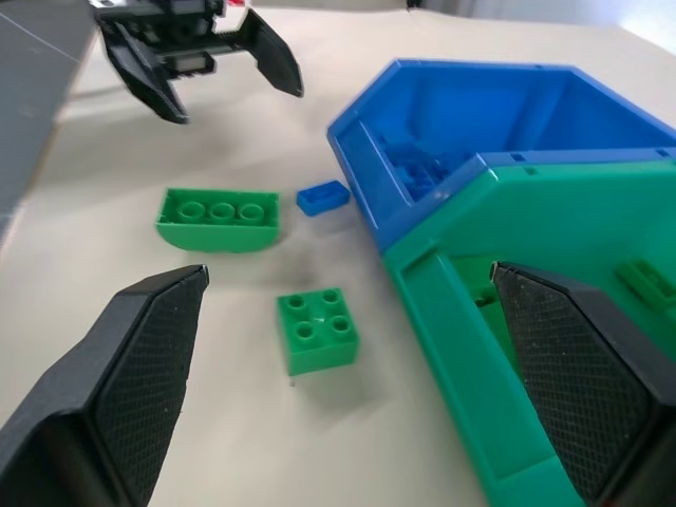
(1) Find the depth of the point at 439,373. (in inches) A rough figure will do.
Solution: 6 inches
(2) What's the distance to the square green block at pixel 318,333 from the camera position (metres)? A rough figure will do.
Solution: 0.18 metres
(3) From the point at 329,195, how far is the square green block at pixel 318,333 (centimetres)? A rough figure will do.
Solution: 11 centimetres
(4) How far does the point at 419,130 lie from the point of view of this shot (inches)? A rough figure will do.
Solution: 11 inches
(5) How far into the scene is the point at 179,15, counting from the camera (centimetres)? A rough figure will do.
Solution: 26 centimetres
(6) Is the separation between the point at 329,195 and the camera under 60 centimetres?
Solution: yes
